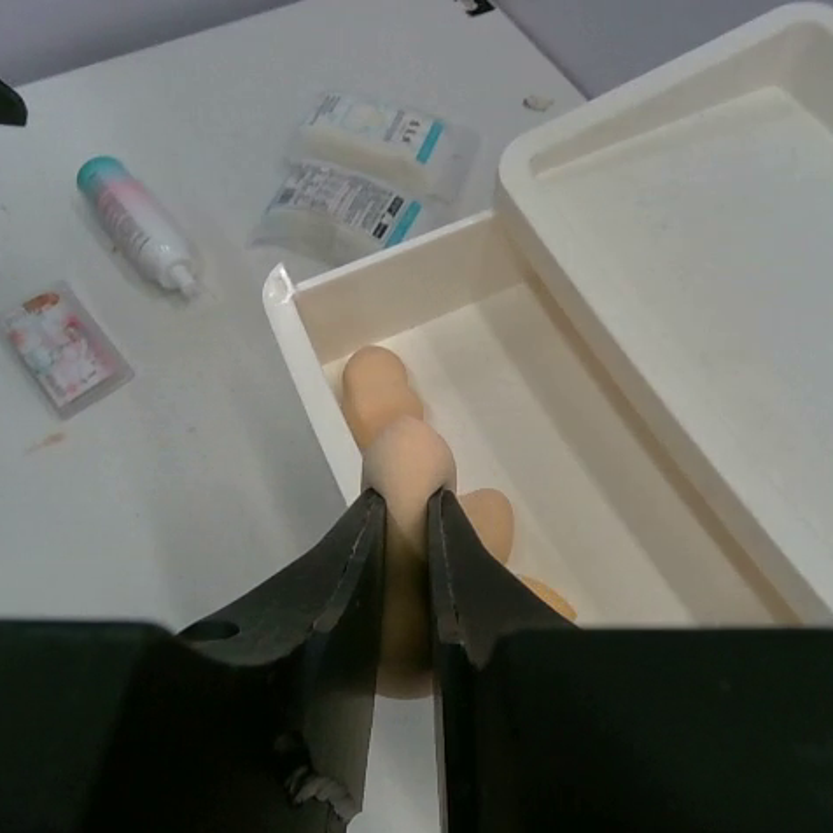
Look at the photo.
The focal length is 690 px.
Does the bottle seen at (132,217) stretch wider than 8 centimeters? Format: JSON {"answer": false}
please estimate depth for the bottle seen at (132,217)
Report lengths in cm. Format: JSON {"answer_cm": 56.5}
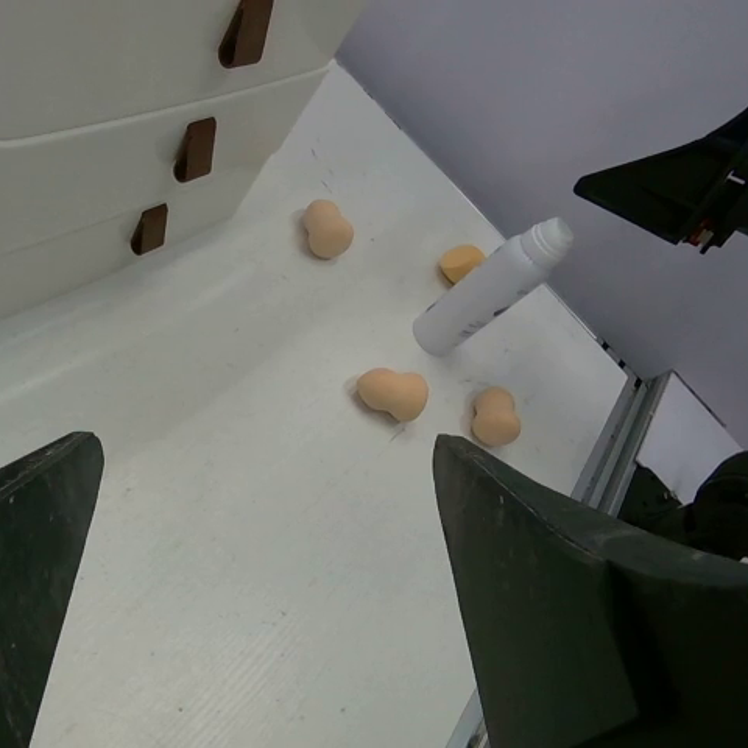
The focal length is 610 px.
Does the white tube seen at (524,261) stretch wider than 3 centimeters? Format: JSON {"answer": true}
please estimate depth for the drawer seen at (36,66)
Report lengths in cm. Format: JSON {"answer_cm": 23.3}
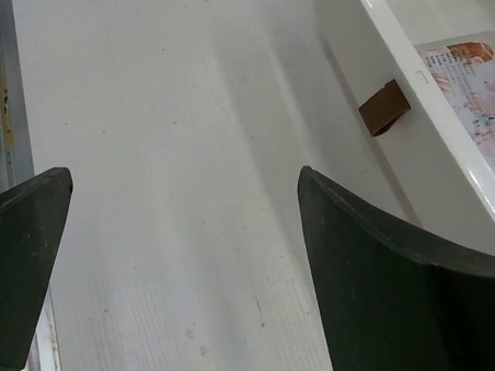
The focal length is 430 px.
Does the brown drawer handle seen at (388,104) stretch wider than 5 centimeters? Format: JSON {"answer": false}
please estimate depth for the brown drawer handle seen at (388,104)
Report lengths in cm. Format: JSON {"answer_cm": 25.3}
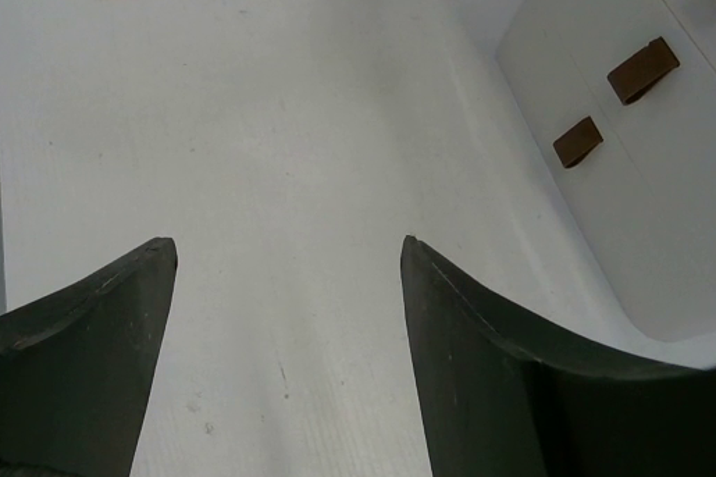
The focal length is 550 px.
Does the brown handle seen at (633,79) stretch wider than 1 centimeter? Format: JSON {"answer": true}
please estimate depth for the brown handle seen at (633,79)
Report lengths in cm. Format: JSON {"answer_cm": 30.5}
